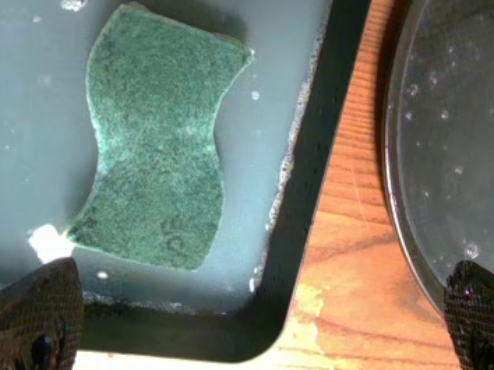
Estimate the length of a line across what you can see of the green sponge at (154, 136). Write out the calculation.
Actual size ~ 11.6 cm
Edges: (129, 262), (178, 21)
Apparent size = sqrt((178 - 129)**2 + (262 - 21)**2) = 246 px
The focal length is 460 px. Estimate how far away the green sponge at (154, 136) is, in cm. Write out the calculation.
Depth = focal length * actual size / apparent size = 460 * 11.6 / 246 = 21.7 cm
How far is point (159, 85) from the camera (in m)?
0.209
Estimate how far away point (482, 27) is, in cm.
27.4
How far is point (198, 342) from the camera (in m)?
0.241
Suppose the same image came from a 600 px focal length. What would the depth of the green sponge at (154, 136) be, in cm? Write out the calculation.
Depth = focal length * actual size / apparent size = 600 * 11.6 / 246 = 28.3 cm
